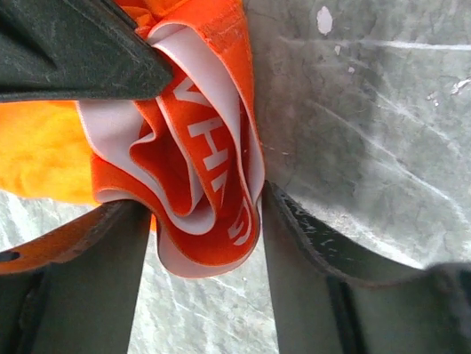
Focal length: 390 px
lateral delta fingertips to the underwear at (163, 151)
I need it in centimeters. Leave out the unit. Count right as positive.
-1.4
What distance is the underwear at (163, 151) from the camera at in centimeters? Leave out the unit.
13.4
